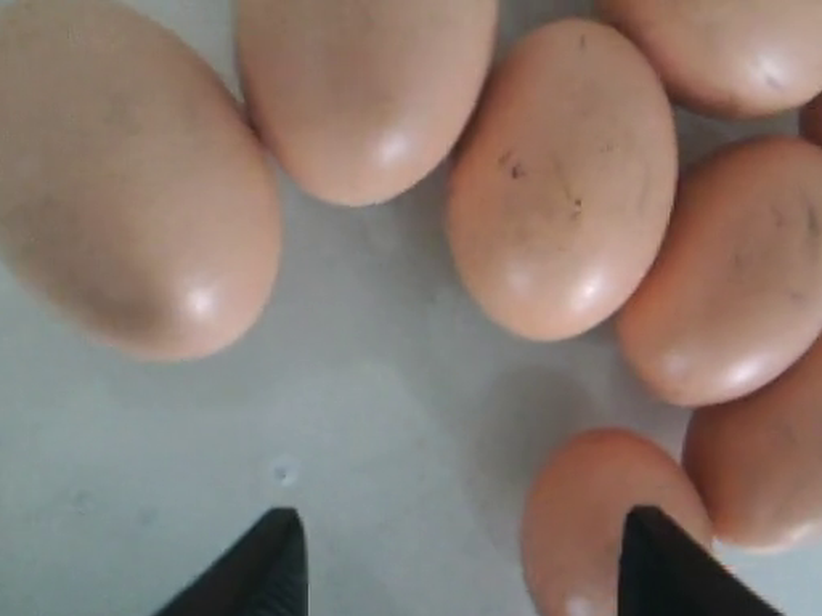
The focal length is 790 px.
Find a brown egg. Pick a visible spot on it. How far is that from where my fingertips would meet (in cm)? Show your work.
Where the fingertips would meet: pixel (472, 562), depth ≈ 12.0 cm
Brown egg: pixel (562, 185), depth ≈ 13.4 cm
Forward = object depth - fingertip depth = 13.4 - 12.0 = 1.4 cm
Right of the fingertips ≈ 1.5 cm
Down from the fingertips ≈ -6.0 cm
Straight-line distance = sqrt(forward^2 + right^2 + down^2) = sqrt(1.4^2 + 1.5^2 + (-6.0)^2) = 6.3 cm
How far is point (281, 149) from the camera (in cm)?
12.8
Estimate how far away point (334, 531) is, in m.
0.19
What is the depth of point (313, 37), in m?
0.12
